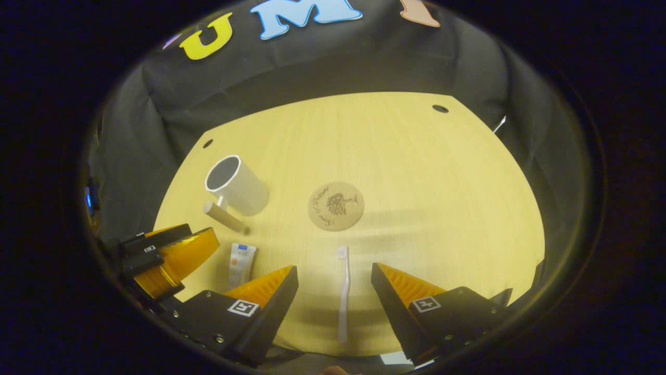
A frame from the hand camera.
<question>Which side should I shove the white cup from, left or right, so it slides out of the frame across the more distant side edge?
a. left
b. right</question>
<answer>a.</answer>
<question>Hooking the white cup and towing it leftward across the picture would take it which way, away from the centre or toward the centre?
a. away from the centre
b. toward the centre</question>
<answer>a.</answer>
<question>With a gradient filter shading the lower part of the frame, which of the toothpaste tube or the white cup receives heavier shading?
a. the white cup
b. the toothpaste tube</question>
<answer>b.</answer>
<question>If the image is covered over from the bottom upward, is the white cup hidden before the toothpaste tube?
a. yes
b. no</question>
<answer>b.</answer>
